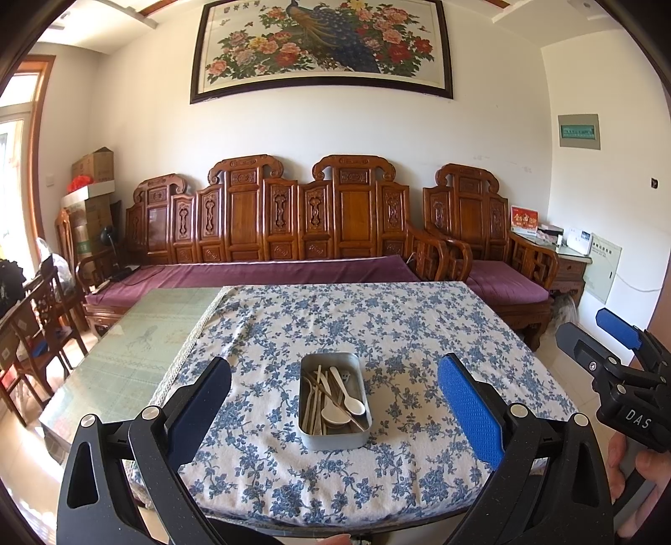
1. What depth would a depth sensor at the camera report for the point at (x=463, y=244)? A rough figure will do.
4 feet
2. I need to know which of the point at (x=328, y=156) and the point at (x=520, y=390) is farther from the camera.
the point at (x=328, y=156)
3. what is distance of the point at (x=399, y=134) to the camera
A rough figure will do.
5 feet
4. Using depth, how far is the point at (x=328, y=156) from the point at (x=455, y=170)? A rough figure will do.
3 feet
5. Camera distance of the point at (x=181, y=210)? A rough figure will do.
5 feet
